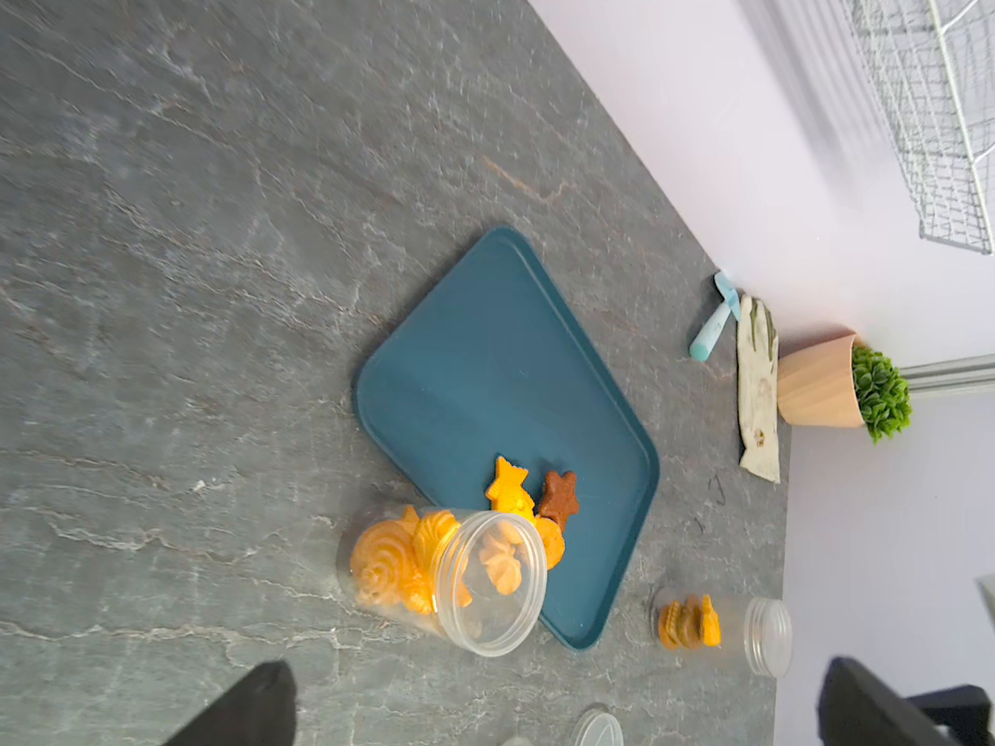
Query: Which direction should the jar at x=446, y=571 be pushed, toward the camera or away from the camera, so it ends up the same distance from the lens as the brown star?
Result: Away from the camera.
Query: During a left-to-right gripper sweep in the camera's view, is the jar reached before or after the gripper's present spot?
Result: Before.
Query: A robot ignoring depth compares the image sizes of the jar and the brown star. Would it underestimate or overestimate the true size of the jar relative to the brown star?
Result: Overestimate.
